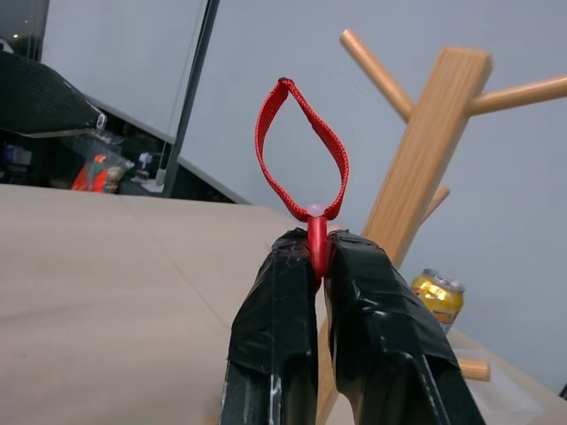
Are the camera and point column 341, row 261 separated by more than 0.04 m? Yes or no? Yes
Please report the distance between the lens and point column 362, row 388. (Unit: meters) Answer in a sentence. That's 0.064 m.
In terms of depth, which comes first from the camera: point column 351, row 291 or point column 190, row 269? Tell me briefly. Point column 351, row 291.
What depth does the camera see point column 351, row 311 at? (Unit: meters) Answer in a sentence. The depth is 0.066 m.
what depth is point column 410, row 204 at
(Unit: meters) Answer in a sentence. Its depth is about 0.153 m.
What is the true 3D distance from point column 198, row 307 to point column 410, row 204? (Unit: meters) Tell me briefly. Somewhere around 0.292 m.
